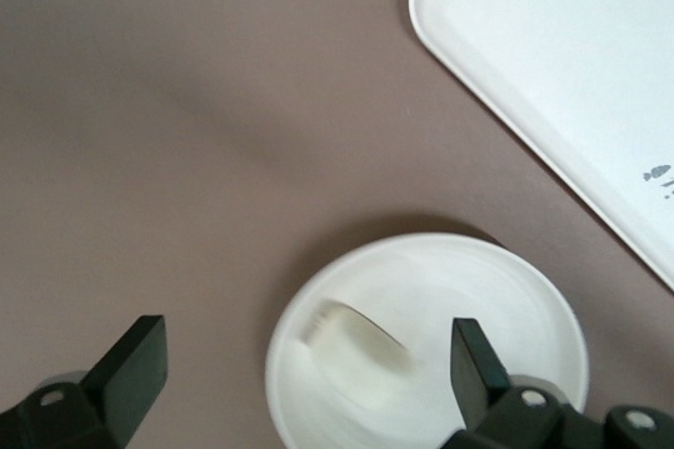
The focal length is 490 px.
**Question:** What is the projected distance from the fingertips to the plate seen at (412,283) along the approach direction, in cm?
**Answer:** 14.6 cm forward.

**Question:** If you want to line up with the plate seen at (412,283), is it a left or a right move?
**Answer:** That's right.

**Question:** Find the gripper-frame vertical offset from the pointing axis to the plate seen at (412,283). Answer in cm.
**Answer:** You'd move 2.8 cm down.

